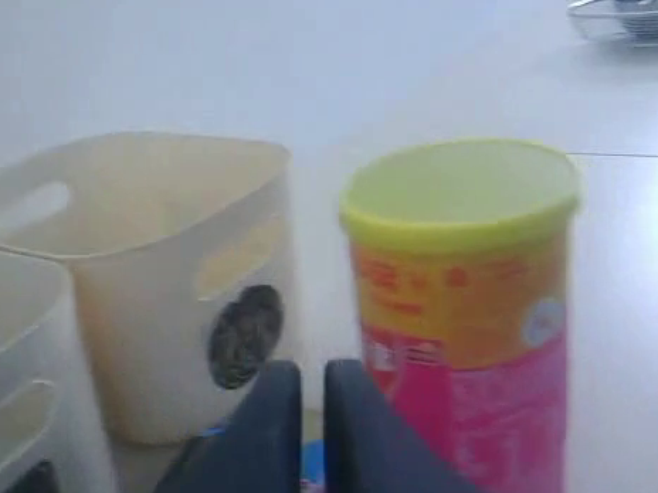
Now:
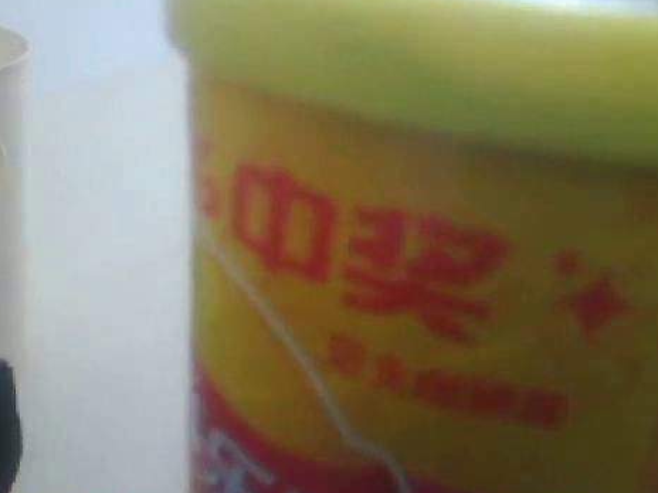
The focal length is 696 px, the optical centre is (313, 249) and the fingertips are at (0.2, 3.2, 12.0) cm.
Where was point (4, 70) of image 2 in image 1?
[278, 175]
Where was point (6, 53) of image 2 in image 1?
[278, 165]
